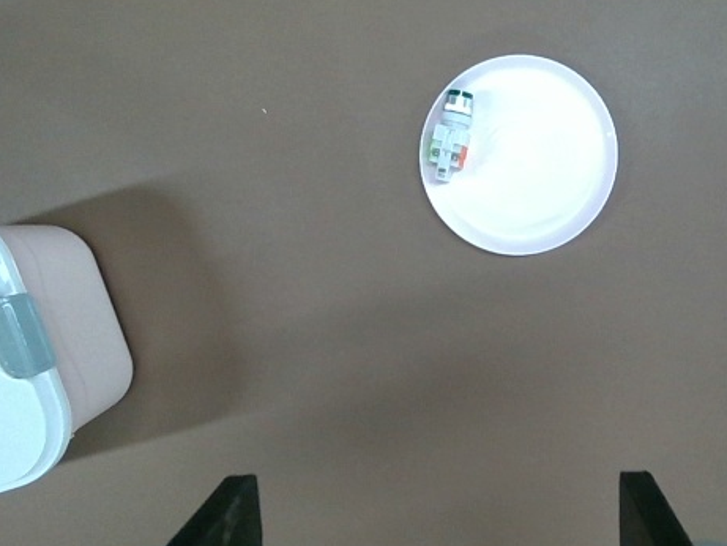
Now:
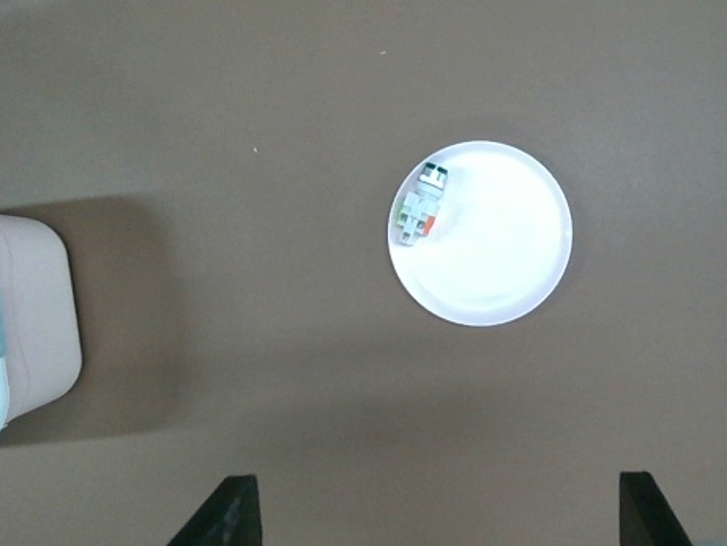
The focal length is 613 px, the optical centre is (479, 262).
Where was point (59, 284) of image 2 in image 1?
[93, 287]
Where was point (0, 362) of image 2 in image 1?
[53, 372]
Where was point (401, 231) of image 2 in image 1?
[435, 168]
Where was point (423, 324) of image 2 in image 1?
[473, 263]
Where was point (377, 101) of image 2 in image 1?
[383, 34]
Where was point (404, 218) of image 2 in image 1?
[436, 153]
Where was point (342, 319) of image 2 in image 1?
[389, 272]
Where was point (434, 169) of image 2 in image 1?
[458, 95]
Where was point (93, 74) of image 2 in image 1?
[79, 61]
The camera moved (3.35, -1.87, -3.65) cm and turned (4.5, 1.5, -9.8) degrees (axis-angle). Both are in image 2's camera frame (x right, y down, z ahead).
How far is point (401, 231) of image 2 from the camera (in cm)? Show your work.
Match in image 1: (435, 168)
Lens distortion: small
Without the rotation = (435, 168) rotated by (-4.5, -1.5, 9.8) degrees = (432, 209)
Parallax in x = 432 - 401 = 31 px
Pixels from centre = 432 - 479 = -47 px
Depth = (focal length × move right - pixels from centre × move ahead) / parallax = (613 × 3.35 - (-47) × (-3.65)) / 31 = (2053.55 - 171.55) / 31 = 1882 / 31 = 60.7 cm
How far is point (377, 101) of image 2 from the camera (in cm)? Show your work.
Match in image 1: (383, 34)
Lens distortion: small
Without the rotation = (383, 34) rotated by (-4.5, -1.5, 9.8) degrees = (405, 73)
Parallax in x = 405 - 377 = 28 px
Pixels from centre = 405 - 479 = -74 px
Depth = (focal length × move right - pixels from centre × move ahead) / parallax = (613 × 3.35 - (-74) × (-3.65)) / 28 = (2053.55 - 270.1) / 28 = 1783.45 / 28 = 63.7 cm
